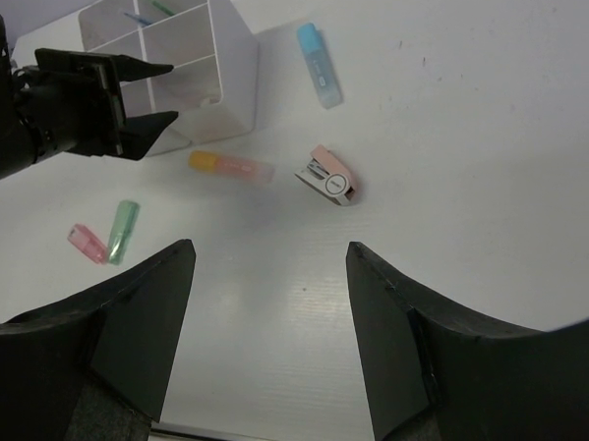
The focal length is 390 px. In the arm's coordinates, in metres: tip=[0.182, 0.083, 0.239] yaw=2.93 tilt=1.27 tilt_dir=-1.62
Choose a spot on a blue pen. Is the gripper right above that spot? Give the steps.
Blue pen: pixel (310, 38)
Spot straight below the gripper: (393, 306)
Offset right in the picture ≈ -0.064 m
Offset up in the picture ≈ 0.308 m
Picture right, in the arm's axes = (cos(yaw), sin(yaw)) = (cos(2.93), sin(2.93)) = (-0.978, 0.210)
Picture up, in the arm's axes = (-sin(yaw), cos(yaw)) = (-0.210, -0.978)
Move = offset right × picture right + offset up × picture up = -0.064 × (-0.978, 0.210) + 0.308 × (-0.210, -0.978) = (-0.002, -0.315) m
Target = tip + move = (0.182, 0.083) + (-0.002, -0.315) = (0.180, -0.232) m
Distance to move = √((-0.002)² + (-0.315)²) = 0.315 m
Lined up (within 0.02 m)? 0.315 ≥ 0.02, so no
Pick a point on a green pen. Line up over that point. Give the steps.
Green pen: pixel (127, 215)
Spot straight below the gripper: (393, 306)
Offset right in the picture ≈ -0.328 m
Offset up in the picture ≈ 0.125 m
Picture right, in the arm's axes = (cos(yaw), sin(yaw)) = (cos(2.93), sin(2.93)) = (-0.978, 0.210)
Picture up, in the arm's axes = (-sin(yaw), cos(yaw)) = (-0.210, -0.978)
Move = offset right × picture right + offset up × picture up = -0.328 × (-0.978, 0.210) + 0.125 × (-0.210, -0.978) = (0.295, -0.191) m
Target = tip + move = (0.182, 0.083) + (0.295, -0.191) = (0.477, -0.108) m
Distance to move = √(0.295² + (-0.191)²) = 0.351 m
Lined up before moving (within 0.02 m)? 0.351 ≥ 0.02, so no
